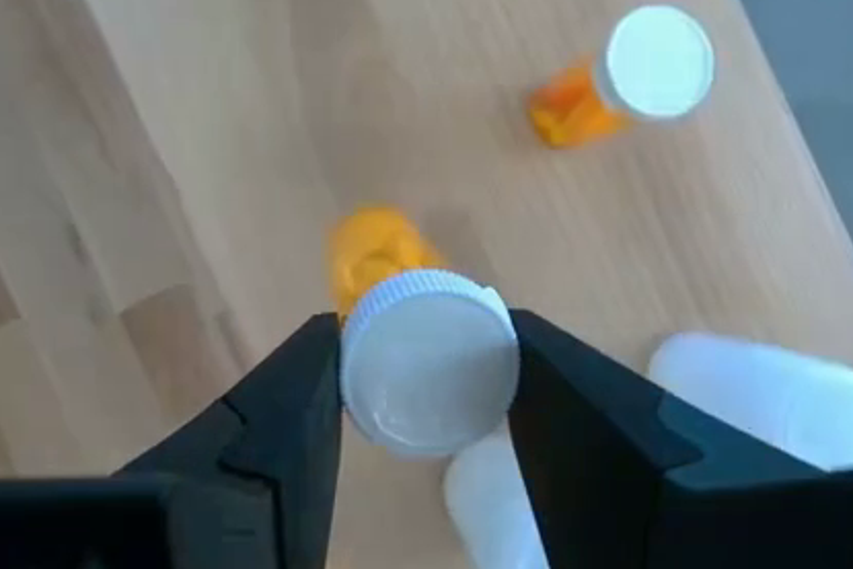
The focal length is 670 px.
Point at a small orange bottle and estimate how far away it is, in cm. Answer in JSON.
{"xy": [644, 83], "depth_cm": 15.3}
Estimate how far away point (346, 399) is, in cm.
9.3
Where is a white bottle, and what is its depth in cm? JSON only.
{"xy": [488, 502], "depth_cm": 20.4}
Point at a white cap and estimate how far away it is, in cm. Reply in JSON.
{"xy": [428, 339], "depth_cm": 9.2}
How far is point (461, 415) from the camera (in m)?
0.09
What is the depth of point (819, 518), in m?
0.04
